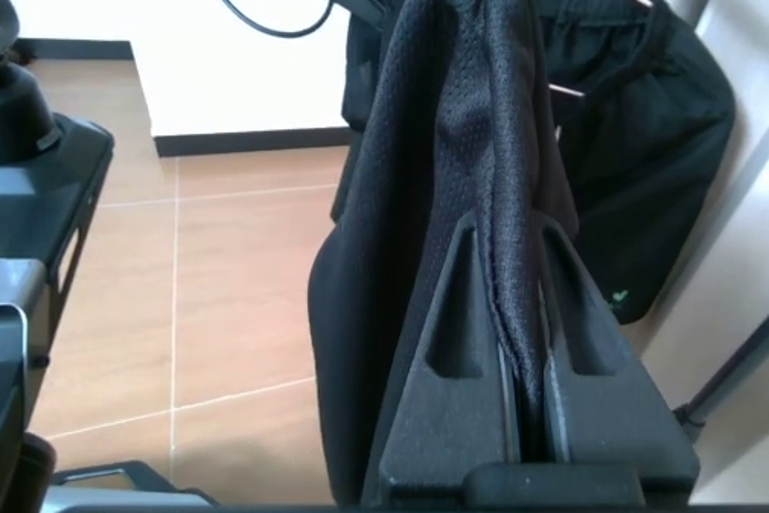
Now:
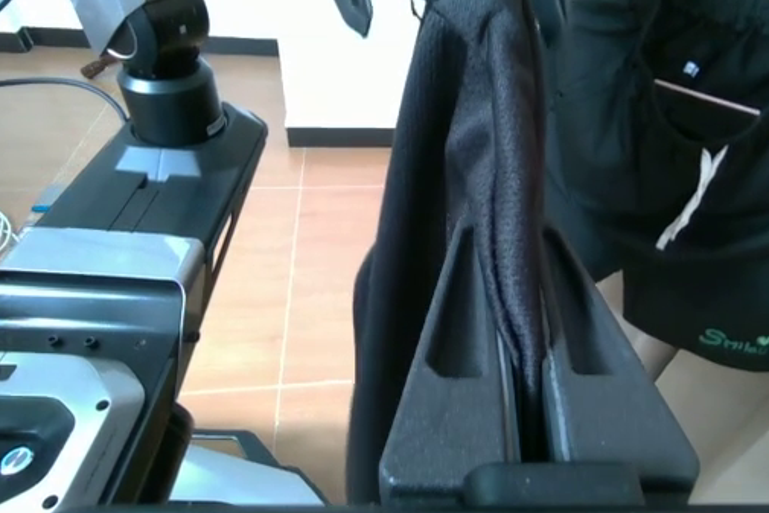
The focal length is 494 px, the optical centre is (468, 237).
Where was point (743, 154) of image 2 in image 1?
[575, 133]
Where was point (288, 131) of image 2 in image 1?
[156, 140]
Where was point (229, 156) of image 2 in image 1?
[68, 170]
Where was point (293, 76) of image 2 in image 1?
[154, 82]
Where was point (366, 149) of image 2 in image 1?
[250, 154]
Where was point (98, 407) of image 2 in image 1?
out of view
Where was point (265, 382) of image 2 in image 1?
[155, 408]
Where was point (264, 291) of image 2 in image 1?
[144, 313]
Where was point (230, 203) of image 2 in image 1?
[74, 220]
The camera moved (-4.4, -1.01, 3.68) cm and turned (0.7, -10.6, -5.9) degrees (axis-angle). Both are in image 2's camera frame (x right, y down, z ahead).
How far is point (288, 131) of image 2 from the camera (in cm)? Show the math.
Match in image 1: (156, 140)
Lens distortion: small
Corrected for the turn = (156, 140) rotated by (-0.7, 10.6, 5.9) degrees = (282, 130)
Parallax in x = 282 - 288 = -6 px, too small to triangulate
Estimated depth ~ 175.4 cm
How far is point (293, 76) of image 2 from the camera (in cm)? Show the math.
Match in image 1: (154, 82)
Lens distortion: small
Corrected for the turn = (154, 82) rotated by (-0.7, 10.6, 5.9) degrees = (286, 78)
Parallax in x = 286 - 293 = -7 px, too small to triangulate
Estimated depth ~ 170.7 cm
